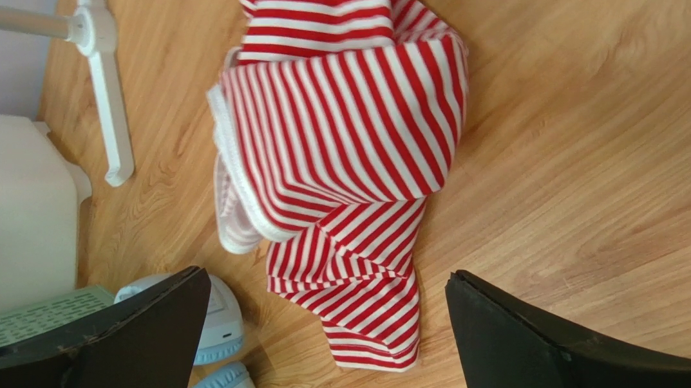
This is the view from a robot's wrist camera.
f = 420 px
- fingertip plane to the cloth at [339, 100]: 0.11 m.
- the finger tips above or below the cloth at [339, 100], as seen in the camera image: Below.
